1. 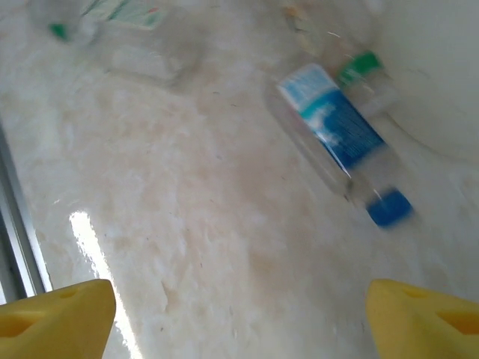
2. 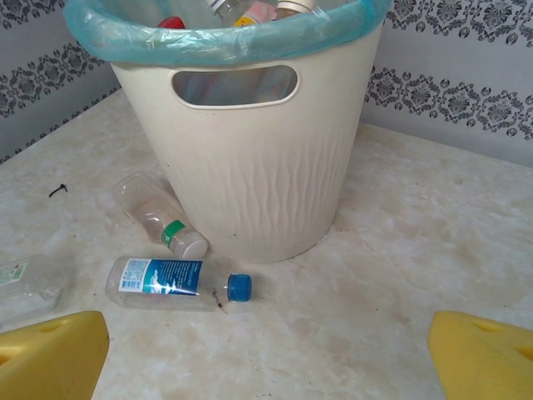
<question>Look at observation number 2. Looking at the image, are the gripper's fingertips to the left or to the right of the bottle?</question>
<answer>right</answer>
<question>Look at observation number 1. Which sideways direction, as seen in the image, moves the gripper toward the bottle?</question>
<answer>right</answer>
